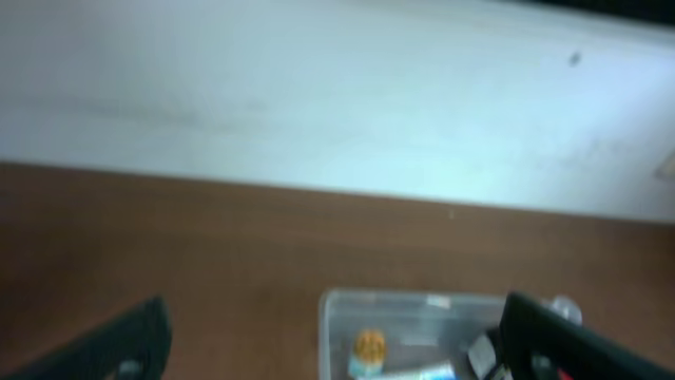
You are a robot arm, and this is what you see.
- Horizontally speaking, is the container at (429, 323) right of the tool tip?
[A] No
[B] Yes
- [B]
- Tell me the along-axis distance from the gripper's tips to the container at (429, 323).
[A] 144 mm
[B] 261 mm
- [B]
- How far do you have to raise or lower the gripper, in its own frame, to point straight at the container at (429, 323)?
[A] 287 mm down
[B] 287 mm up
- [A]
